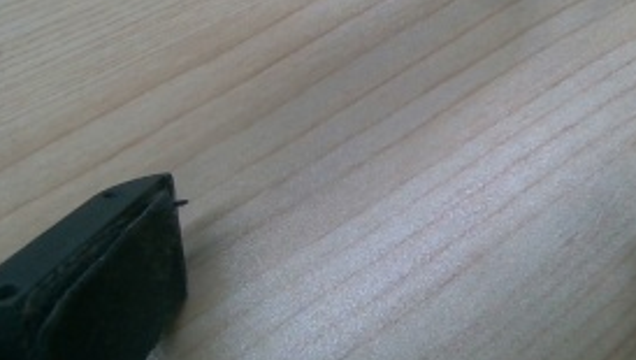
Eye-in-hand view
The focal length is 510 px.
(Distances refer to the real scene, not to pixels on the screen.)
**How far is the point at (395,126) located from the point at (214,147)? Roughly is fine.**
4 cm

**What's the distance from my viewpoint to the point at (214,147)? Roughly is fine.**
11 cm

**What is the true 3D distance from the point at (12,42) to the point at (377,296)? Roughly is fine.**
11 cm

